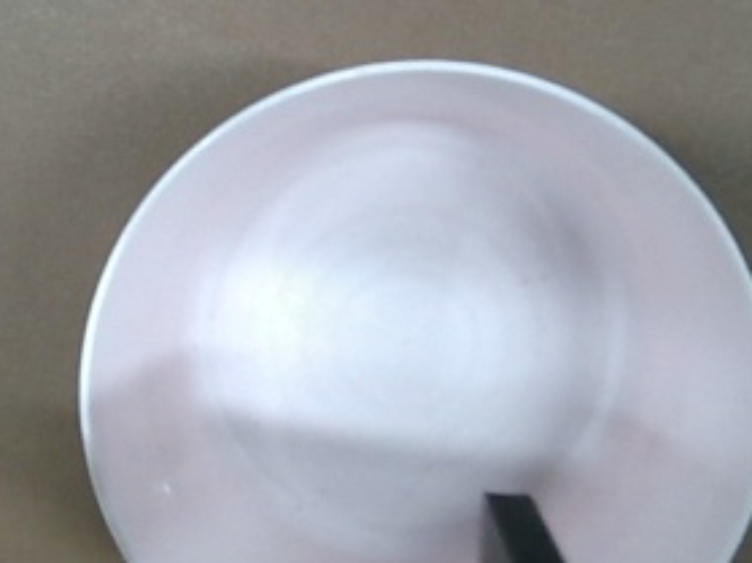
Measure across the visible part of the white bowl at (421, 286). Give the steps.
Actual span ≈ 12.0 cm
Edges: (121, 550), (721, 225)
Span in the image = √((721 - 121)² + (550 - 225)²) = 682 px
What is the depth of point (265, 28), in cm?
22.1
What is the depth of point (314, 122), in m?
0.197
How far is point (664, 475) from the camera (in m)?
0.198
